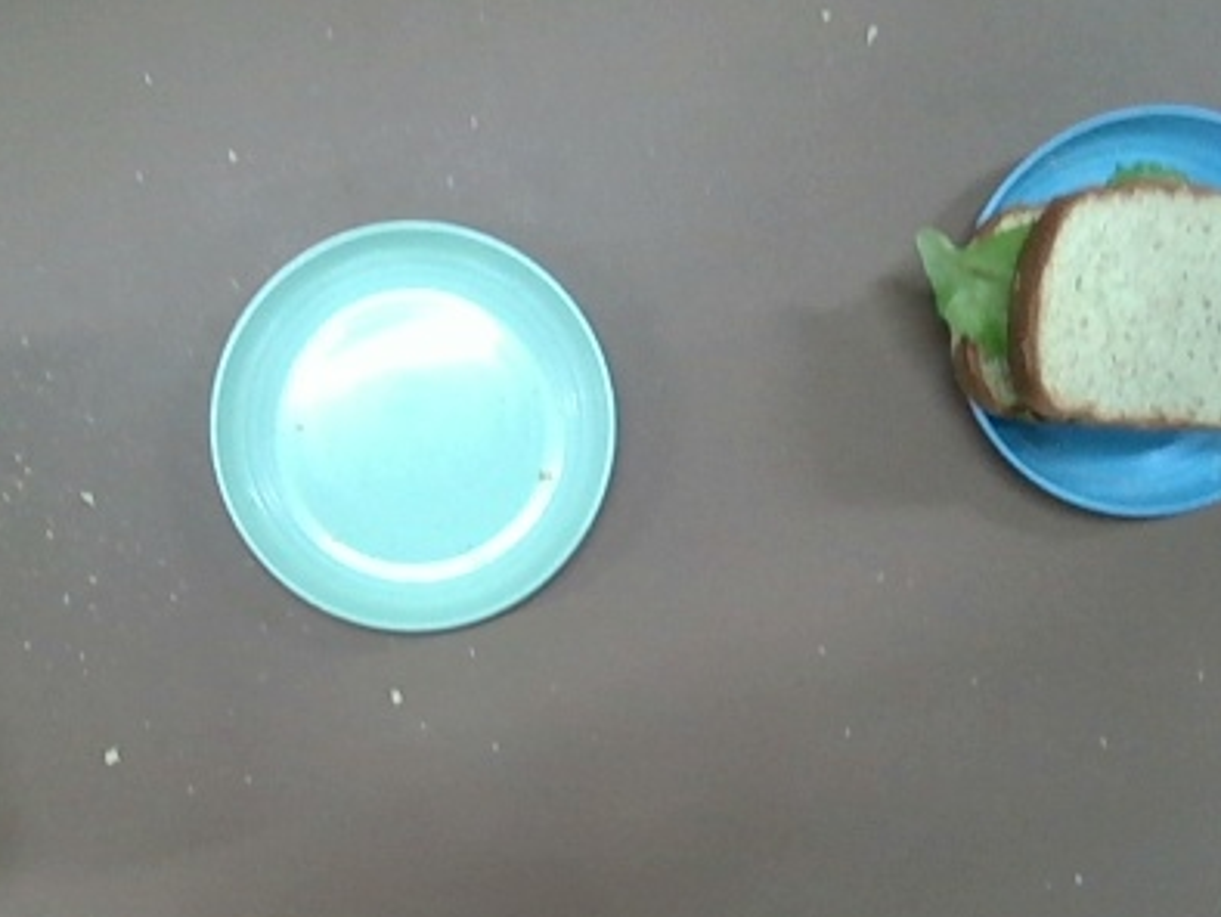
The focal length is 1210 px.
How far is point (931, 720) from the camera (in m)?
0.630
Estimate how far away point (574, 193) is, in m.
0.600
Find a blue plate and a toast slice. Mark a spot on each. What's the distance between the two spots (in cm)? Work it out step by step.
Blue plate: at (413, 410), depth ≈ 60.4 cm
Toast slice: at (1151, 286), depth ≈ 53.0 cm
Gap in the image plane ≈ 33.3 cm
Depth gap = 60.4 − 53.0 = 7.4 cm
Straight-line distance = √(gap in the image plane² + depth gap²) = √(33.3² + 7.4²) = 34.1 cm
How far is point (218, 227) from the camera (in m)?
0.600
